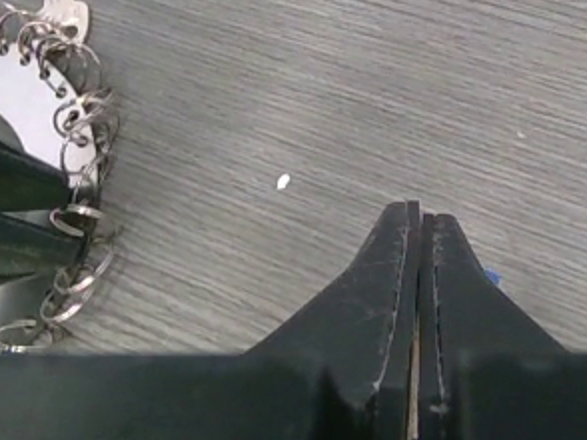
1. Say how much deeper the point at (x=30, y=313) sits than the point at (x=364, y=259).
17.7cm
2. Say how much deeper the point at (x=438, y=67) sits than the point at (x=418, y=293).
15.8cm
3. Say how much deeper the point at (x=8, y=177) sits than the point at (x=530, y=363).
23.3cm
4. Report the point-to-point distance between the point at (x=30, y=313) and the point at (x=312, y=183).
10.8cm
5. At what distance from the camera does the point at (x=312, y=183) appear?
26.8cm
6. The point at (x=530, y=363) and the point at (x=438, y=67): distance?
23.6cm
